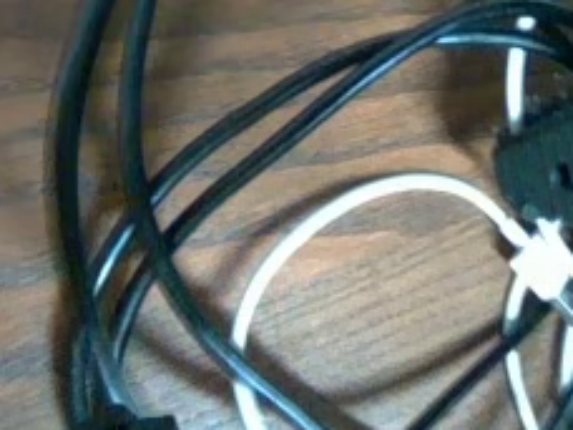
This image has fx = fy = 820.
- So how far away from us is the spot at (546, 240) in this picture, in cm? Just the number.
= 21.1
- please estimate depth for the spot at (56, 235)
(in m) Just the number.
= 0.187
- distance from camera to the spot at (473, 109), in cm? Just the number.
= 21.5
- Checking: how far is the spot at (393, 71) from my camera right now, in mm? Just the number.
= 209
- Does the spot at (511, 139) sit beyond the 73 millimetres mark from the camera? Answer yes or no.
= yes
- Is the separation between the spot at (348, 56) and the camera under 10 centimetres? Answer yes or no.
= no
